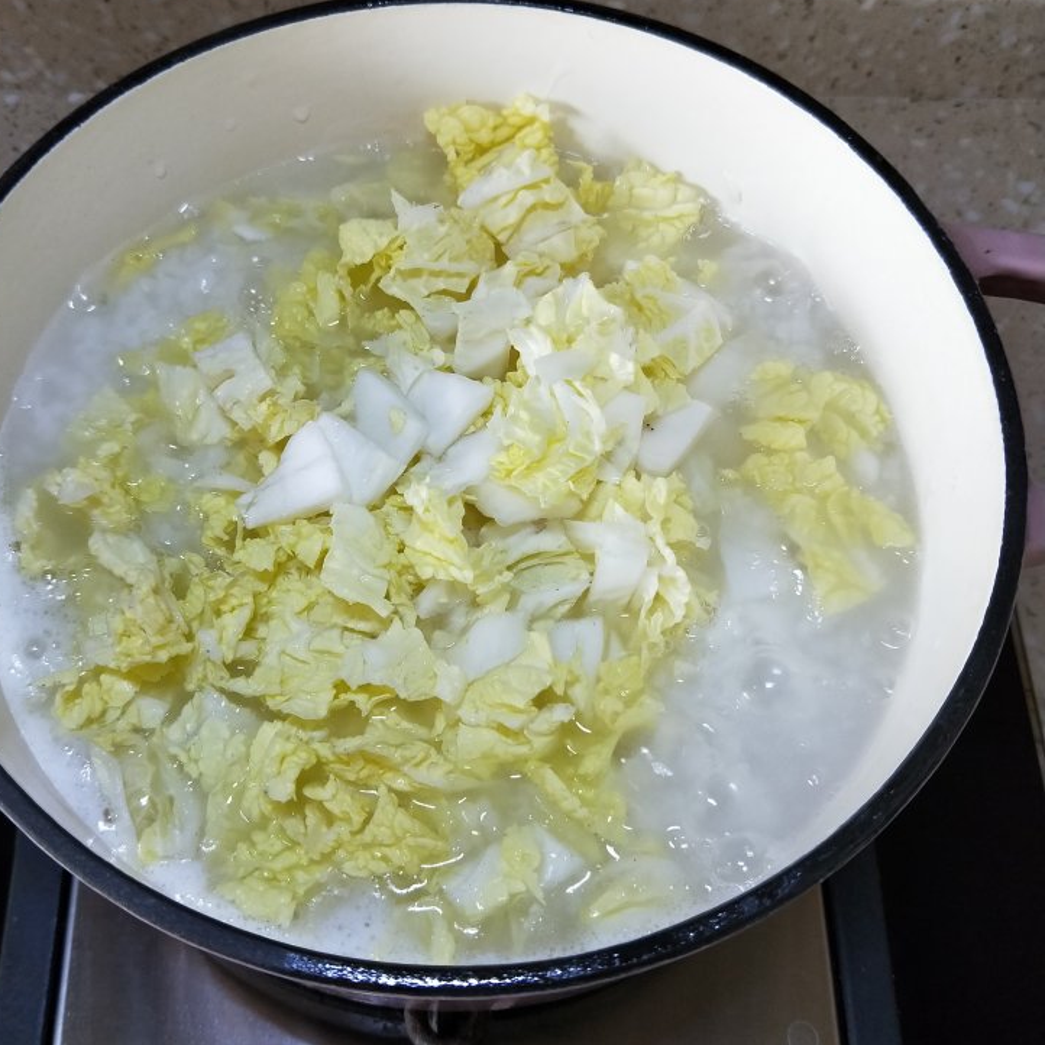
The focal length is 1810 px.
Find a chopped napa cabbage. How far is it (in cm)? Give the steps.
Pixel: (426, 531)
Opposite edges: (144, 857), (701, 199)
Span in the image = √((701 - 144)² + (857 - 199)²) = 862 px
Real span ≈ 18.3 cm
Depth = focal length · real span / span in the image = 1810 · 18.3 / 862 = 38.4 cm
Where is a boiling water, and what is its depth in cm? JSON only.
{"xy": [718, 685], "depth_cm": 37.8}
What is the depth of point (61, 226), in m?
0.407
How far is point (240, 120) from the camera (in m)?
0.425
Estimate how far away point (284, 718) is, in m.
0.368
